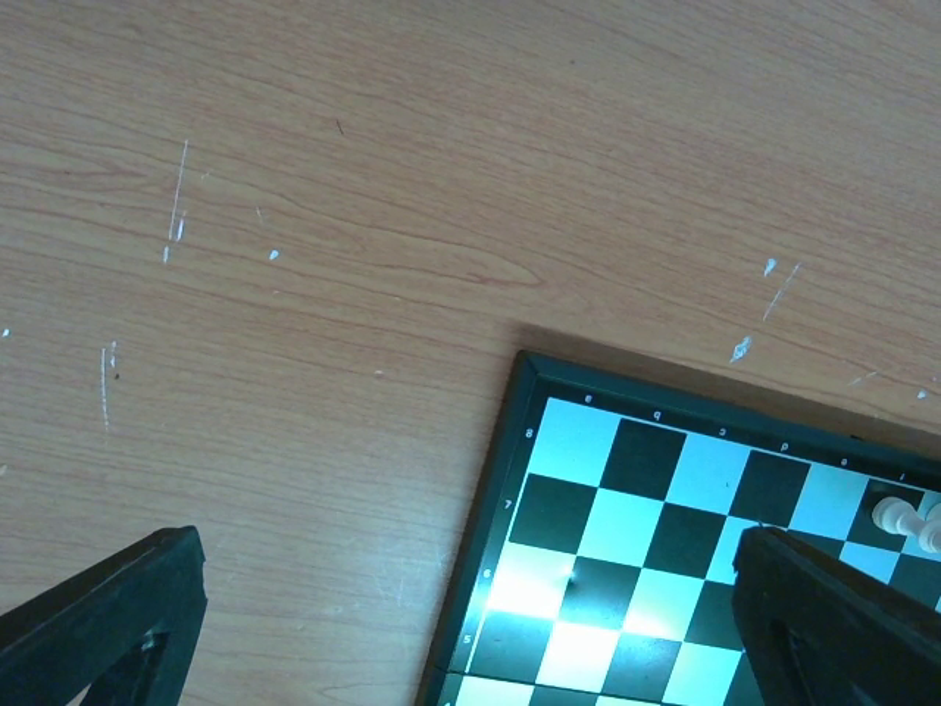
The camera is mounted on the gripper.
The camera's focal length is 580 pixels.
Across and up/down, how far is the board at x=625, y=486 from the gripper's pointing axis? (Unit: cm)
Right: 6.7 cm, down: 8.1 cm.
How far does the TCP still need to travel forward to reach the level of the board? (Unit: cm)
12.7 cm.
